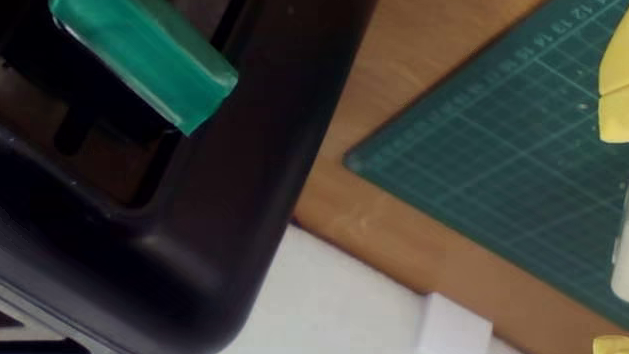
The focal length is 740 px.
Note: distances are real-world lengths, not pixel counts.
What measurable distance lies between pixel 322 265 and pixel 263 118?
469 millimetres

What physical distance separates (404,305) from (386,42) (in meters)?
0.341

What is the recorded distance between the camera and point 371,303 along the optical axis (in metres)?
0.774

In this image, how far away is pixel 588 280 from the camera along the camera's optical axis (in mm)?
691

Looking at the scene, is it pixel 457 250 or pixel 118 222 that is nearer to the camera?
pixel 118 222

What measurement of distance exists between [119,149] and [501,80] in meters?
0.342

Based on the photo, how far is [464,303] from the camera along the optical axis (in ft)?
2.633

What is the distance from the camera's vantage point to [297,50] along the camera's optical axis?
0.336m

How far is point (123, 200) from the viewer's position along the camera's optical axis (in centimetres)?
26.1

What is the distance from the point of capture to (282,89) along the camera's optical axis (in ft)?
1.060

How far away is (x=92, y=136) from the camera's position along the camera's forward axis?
0.834ft

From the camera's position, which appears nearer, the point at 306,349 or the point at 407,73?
the point at 407,73

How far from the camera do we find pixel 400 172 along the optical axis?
0.651 m

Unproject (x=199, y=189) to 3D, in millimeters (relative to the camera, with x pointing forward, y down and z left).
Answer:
(280, 4, 43)

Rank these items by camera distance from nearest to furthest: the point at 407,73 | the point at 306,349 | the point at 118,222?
the point at 118,222 < the point at 407,73 < the point at 306,349

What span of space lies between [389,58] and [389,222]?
0.214 metres

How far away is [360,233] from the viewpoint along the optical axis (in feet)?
2.472

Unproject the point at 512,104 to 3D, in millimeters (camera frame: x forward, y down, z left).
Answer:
(552, -49, -136)

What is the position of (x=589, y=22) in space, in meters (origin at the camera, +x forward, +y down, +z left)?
(0.481, -0.089, -0.160)

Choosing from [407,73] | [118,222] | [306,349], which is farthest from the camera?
[306,349]

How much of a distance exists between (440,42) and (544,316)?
1.190 feet

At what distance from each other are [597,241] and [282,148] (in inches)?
16.21

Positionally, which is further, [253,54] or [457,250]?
[457,250]
